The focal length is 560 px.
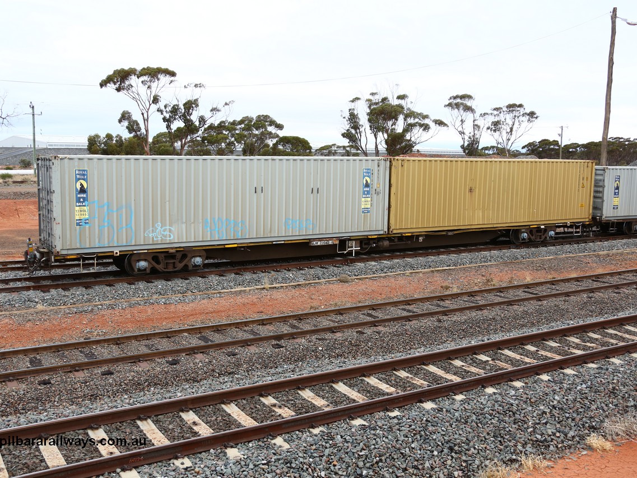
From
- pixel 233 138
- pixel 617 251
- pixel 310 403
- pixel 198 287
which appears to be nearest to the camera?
pixel 310 403

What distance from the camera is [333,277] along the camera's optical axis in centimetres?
1552

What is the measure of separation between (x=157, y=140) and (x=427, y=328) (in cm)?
4915

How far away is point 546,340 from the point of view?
10.2 meters

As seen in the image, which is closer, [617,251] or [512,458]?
[512,458]

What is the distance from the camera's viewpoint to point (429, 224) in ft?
63.3

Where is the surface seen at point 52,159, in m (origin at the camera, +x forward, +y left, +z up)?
(13.28, 6.27, 1.88)

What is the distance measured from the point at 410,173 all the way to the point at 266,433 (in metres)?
13.5

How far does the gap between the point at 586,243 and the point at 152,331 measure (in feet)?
61.3

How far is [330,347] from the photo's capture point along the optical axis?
9.65 metres

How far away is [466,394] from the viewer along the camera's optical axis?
7826 mm

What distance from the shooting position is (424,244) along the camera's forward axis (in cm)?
1999

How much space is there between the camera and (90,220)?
13937mm

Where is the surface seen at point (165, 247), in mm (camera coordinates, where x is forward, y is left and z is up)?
(14982, 4069, -238)

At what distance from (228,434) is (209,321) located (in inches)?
201

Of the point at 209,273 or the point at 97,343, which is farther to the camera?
the point at 209,273

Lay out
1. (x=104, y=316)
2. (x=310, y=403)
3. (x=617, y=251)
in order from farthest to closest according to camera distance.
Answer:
1. (x=617, y=251)
2. (x=104, y=316)
3. (x=310, y=403)

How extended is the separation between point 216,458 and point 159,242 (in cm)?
971

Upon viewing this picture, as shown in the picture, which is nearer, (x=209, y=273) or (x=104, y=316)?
(x=104, y=316)

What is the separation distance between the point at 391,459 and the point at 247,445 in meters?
1.59

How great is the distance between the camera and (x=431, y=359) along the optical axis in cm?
902

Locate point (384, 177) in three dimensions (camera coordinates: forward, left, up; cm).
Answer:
(1828, -214, 199)

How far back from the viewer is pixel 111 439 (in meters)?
6.32
